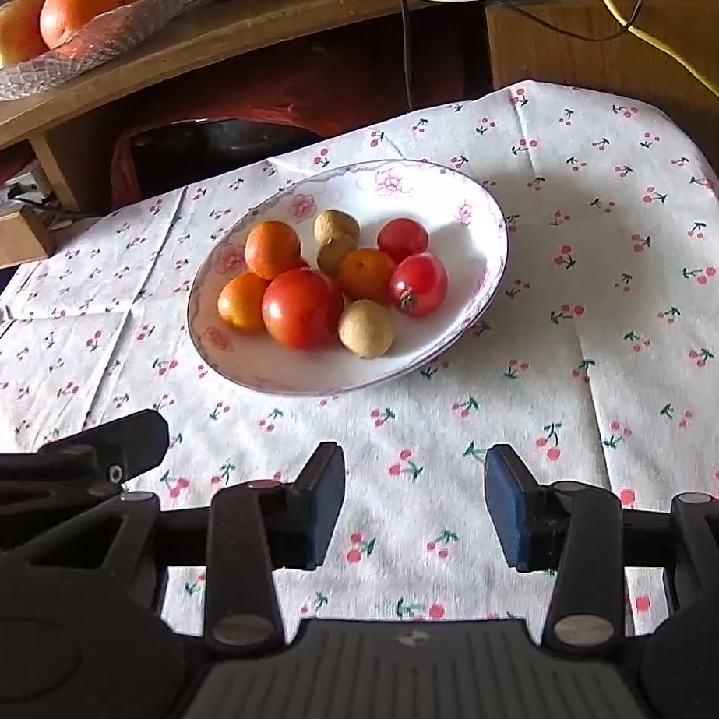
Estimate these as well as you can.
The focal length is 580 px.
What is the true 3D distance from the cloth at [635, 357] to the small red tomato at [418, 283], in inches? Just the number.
4.5

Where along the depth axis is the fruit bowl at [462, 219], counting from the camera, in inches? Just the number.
13.2

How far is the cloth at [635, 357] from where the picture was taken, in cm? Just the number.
26.7

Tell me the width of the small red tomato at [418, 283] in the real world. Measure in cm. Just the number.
2.9

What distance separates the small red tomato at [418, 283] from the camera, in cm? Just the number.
29.1

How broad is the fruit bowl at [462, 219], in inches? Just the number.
7.1

